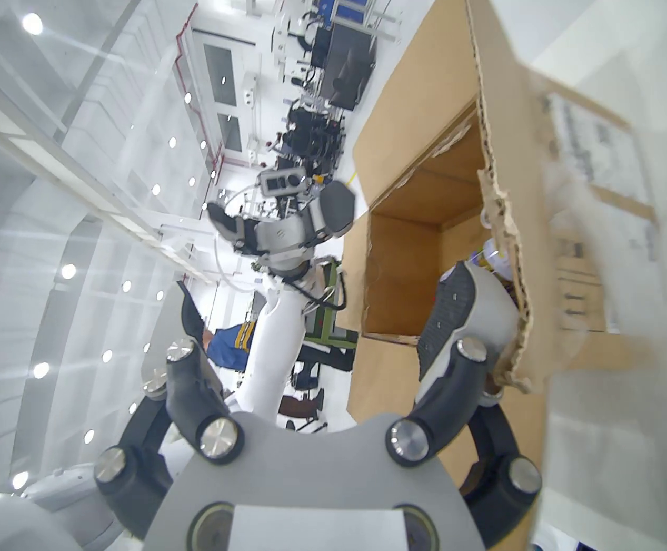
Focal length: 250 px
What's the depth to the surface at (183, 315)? About 3.7 in from the camera.
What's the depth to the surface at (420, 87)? About 10.6 in from the camera.
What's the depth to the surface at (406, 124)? About 12.2 in from the camera.
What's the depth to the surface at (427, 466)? About 2.2 in from the camera.
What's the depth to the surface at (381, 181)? About 15.5 in from the camera.
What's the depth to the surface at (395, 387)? About 11.6 in from the camera.
